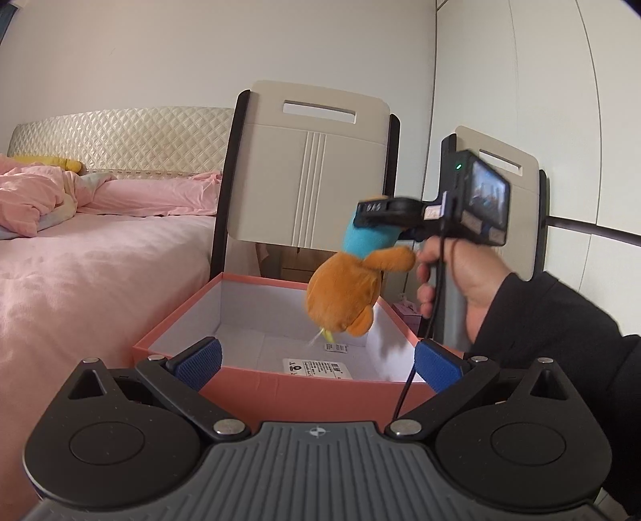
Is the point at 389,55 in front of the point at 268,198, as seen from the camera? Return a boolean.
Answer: false
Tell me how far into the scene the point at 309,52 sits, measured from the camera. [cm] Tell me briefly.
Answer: 122.3 centimetres from the camera.
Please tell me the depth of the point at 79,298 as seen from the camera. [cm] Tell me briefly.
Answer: Maybe 20.9 centimetres.
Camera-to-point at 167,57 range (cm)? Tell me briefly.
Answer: The depth is 113.1 centimetres.
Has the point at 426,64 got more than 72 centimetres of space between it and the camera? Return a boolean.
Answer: true
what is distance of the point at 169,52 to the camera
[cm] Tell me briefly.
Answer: 112.5 centimetres or so.
